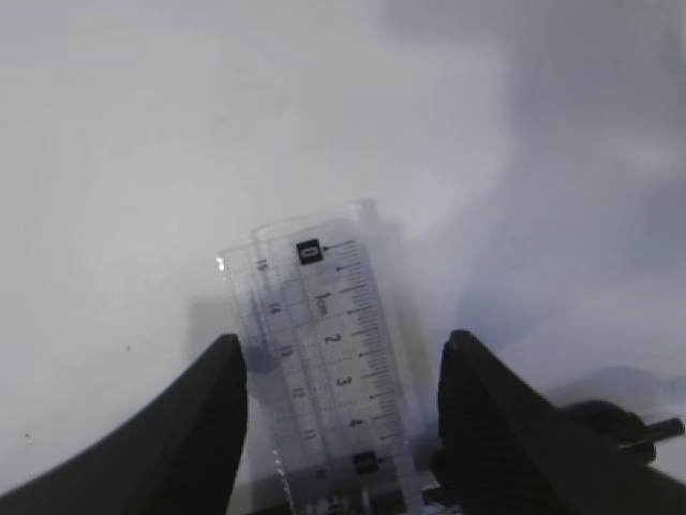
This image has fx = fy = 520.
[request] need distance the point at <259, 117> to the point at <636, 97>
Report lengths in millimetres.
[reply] 88 millimetres
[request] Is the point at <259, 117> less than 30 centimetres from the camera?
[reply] Yes
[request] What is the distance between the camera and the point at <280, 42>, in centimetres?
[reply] 12.2 centimetres
